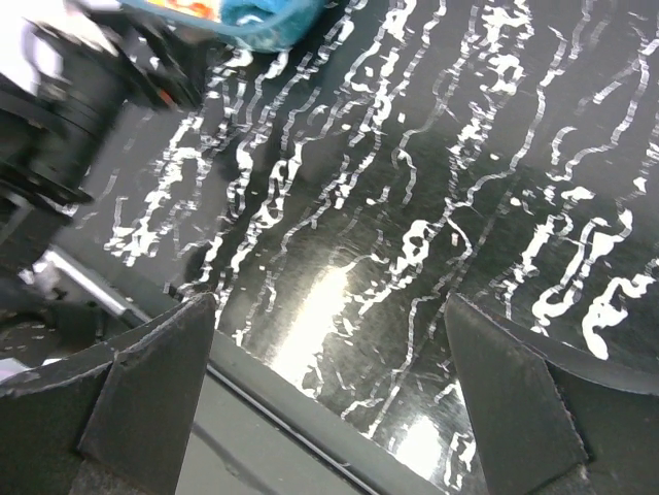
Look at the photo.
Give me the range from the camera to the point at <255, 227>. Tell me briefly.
In camera coordinates, the point at <255, 227> has a depth of 44.0 cm.

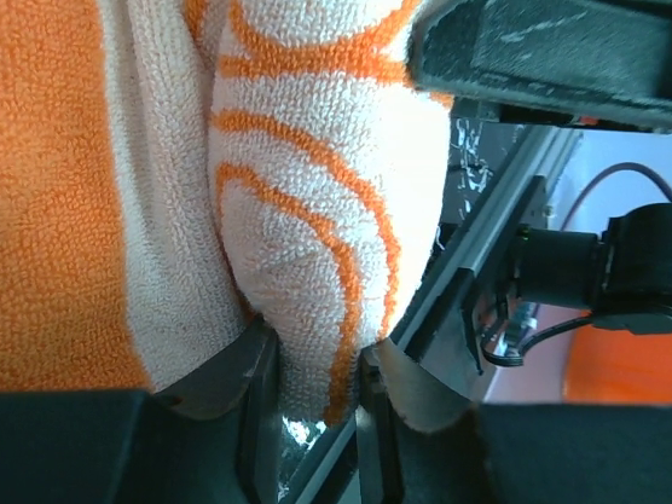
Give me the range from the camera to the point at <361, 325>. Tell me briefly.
In camera coordinates, the point at <361, 325> has a depth of 11.3 cm.

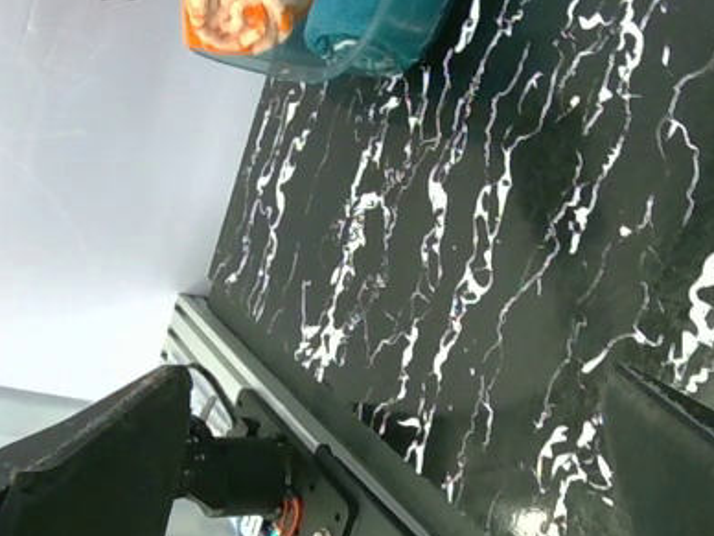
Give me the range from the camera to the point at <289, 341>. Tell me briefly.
In camera coordinates, the point at <289, 341> has a depth of 63.6 cm.

